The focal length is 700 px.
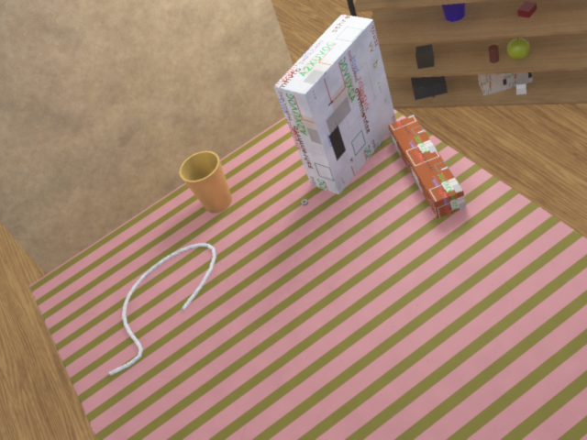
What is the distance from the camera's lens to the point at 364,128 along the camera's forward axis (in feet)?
3.728

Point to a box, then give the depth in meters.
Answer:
(426, 167), 1.072 meters

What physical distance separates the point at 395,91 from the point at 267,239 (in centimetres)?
155.4

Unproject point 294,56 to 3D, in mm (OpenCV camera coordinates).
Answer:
(6, -674, 2872)

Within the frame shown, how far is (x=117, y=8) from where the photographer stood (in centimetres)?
130.1

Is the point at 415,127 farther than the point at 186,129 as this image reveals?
No

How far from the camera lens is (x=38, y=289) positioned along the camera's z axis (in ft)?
3.917

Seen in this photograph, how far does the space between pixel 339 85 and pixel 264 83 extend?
1.830 feet

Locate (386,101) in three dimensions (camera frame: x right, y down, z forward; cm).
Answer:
(15.4, -19.7, 116.3)

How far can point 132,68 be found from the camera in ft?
4.533

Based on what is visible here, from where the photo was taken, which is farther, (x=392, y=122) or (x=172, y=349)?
(x=392, y=122)

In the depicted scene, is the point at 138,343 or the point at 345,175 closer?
the point at 138,343

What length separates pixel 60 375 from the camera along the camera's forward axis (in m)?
2.119

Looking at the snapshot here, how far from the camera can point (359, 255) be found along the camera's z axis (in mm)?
1046

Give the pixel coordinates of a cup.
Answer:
(210,186)

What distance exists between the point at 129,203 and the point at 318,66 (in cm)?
69.7

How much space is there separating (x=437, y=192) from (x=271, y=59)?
661 mm

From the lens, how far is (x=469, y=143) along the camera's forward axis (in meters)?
2.274

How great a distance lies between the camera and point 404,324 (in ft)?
3.110
